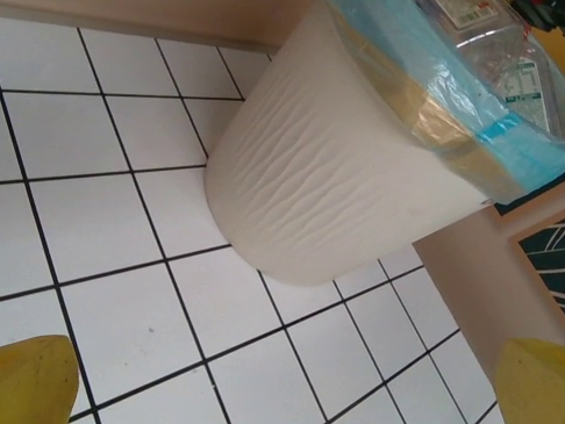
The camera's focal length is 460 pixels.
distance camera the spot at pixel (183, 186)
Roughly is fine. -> 49 cm.
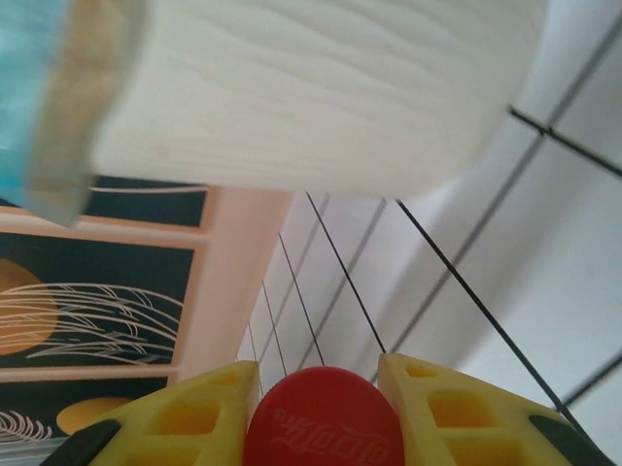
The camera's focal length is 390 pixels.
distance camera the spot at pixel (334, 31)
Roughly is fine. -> 16 cm.
